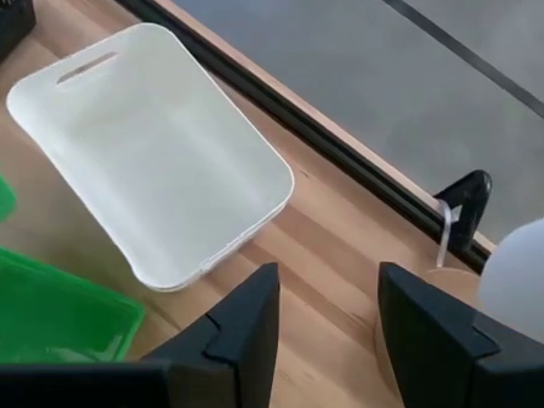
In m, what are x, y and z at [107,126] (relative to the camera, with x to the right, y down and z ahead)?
(-0.159, -0.075, 0.397)

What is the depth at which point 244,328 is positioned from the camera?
2.68 inches

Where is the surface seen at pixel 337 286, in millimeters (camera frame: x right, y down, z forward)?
(67, 83, 397)

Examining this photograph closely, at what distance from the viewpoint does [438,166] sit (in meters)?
1.503

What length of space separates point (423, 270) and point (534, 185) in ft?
4.798

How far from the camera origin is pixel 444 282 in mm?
380

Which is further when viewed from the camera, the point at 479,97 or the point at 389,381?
the point at 479,97

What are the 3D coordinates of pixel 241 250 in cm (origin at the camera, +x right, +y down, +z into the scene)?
(-2.9, 4.6, 39.4)

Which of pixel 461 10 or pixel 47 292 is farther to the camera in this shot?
pixel 461 10

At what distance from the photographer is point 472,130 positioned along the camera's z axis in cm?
159.4

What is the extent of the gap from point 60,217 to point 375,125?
132.4 cm

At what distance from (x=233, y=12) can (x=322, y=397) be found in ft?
5.141

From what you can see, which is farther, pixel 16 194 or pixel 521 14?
pixel 521 14

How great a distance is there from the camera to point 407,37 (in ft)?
5.610

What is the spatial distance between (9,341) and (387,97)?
1.514 meters

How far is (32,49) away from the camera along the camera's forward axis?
0.435 metres

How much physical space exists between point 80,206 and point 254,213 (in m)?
0.165

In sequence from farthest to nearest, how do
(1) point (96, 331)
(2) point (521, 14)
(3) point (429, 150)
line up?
(2) point (521, 14) → (3) point (429, 150) → (1) point (96, 331)

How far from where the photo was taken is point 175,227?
0.384 m

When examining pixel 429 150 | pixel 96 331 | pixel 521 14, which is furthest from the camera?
pixel 521 14

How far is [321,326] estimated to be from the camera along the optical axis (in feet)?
1.250

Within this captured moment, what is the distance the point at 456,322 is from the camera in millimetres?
69

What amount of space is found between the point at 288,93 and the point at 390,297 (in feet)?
1.246
